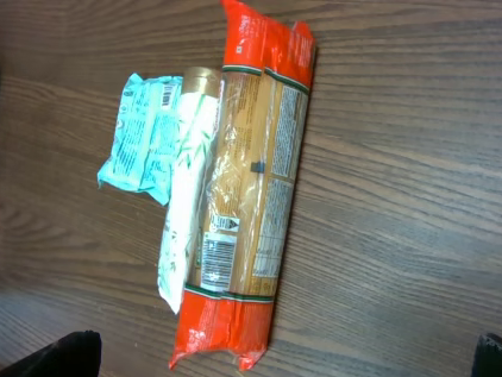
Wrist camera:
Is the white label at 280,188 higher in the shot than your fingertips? yes
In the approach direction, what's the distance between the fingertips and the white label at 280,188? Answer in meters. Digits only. 0.231
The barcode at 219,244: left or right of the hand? left
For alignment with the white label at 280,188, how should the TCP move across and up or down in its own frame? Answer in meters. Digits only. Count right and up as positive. -0.004, -0.045
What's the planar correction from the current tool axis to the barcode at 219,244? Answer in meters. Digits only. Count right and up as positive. -0.051, -0.077
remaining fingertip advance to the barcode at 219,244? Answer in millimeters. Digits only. 193
